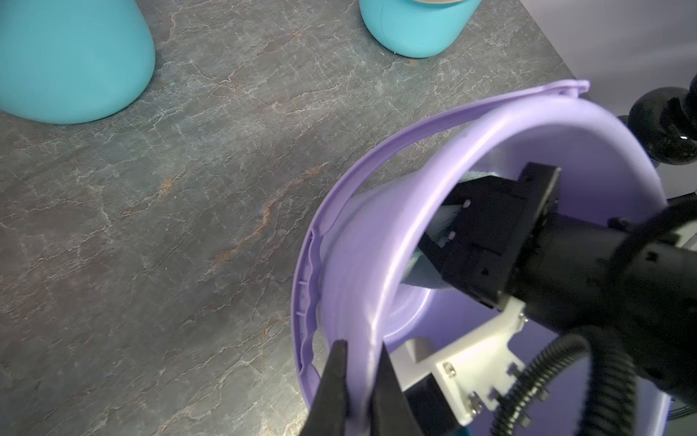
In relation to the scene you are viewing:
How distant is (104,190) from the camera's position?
26.3 cm

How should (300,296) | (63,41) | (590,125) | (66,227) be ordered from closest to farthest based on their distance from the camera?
(590,125)
(300,296)
(63,41)
(66,227)

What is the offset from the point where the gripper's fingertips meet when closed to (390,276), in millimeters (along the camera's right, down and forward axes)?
(11, -34, -26)

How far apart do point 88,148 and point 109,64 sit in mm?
93

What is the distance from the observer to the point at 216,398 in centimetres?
23.4

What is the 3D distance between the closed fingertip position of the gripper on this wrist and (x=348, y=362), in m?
0.02

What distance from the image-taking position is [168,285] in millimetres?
252

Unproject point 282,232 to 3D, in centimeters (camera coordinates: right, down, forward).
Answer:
(-8.0, 1.9, 28.6)

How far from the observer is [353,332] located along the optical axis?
0.236ft

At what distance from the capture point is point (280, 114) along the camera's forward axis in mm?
325

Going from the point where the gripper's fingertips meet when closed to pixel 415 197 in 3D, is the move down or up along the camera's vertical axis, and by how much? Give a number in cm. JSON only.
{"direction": "up", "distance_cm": 5.5}

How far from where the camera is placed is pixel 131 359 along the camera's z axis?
0.23m

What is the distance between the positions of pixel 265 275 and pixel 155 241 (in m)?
0.12

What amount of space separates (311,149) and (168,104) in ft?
0.59

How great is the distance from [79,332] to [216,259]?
12.9 centimetres

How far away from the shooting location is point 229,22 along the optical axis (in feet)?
1.14

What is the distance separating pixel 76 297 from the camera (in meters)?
0.23

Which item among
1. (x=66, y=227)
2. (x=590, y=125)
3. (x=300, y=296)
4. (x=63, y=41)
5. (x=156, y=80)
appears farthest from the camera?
(x=156, y=80)

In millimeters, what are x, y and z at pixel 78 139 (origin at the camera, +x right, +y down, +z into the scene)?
(-304, -79, 272)

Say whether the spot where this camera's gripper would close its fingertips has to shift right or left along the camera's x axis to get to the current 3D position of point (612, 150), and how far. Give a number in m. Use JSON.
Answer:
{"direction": "right", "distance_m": 0.118}

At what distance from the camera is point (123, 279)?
0.25 m

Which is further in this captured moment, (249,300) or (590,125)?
(249,300)

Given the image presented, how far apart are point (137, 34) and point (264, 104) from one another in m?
0.14

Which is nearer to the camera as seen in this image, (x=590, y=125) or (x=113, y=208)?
(x=590, y=125)

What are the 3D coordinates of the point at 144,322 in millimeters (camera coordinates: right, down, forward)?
(-204, 98, 240)

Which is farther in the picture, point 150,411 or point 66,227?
point 66,227

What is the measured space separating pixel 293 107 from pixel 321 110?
38 millimetres
